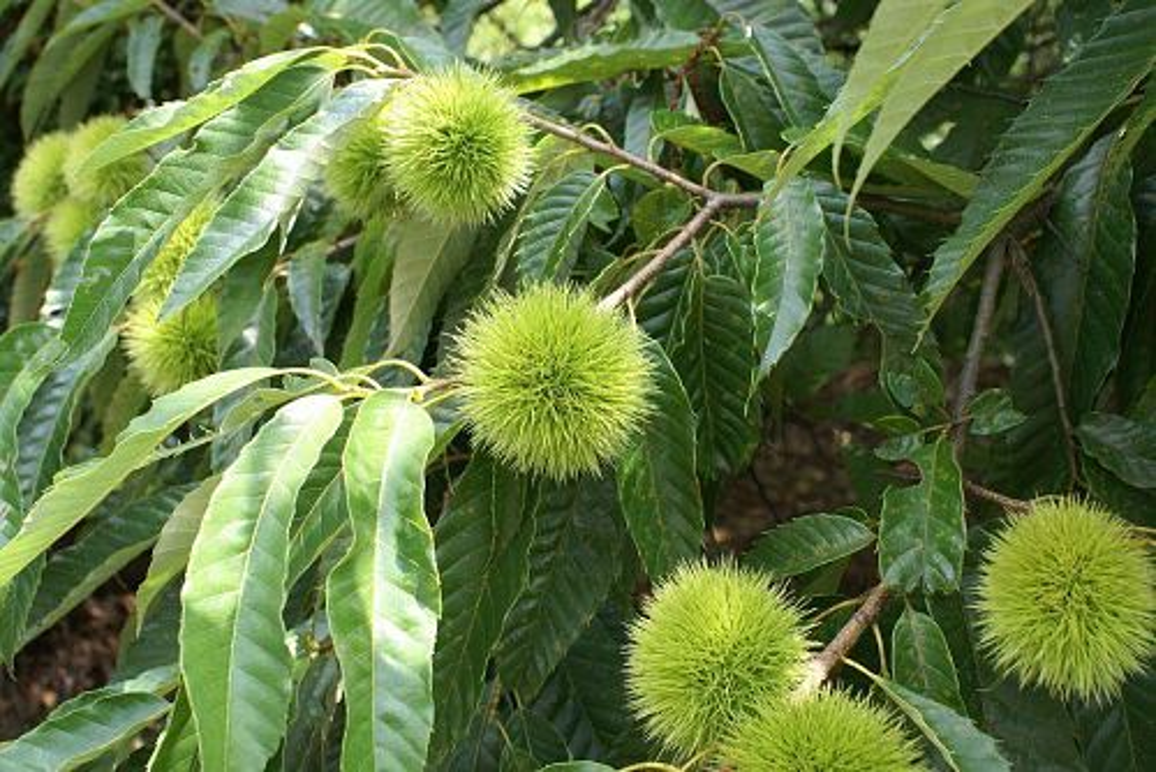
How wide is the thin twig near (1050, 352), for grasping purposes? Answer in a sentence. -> A grasp on the thin twig near (1050, 352) requires a jaw opening of about 4 millimeters.
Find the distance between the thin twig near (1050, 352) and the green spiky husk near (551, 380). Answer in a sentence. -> Going straight from the thin twig near (1050, 352) to the green spiky husk near (551, 380) covers 231 millimeters.
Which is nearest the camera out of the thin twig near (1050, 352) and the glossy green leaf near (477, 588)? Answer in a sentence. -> Out of the thin twig near (1050, 352) and the glossy green leaf near (477, 588), closest to the camera is the glossy green leaf.
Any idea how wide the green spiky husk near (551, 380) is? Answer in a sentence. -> The real width of the green spiky husk near (551, 380) is roughly 59 millimeters.
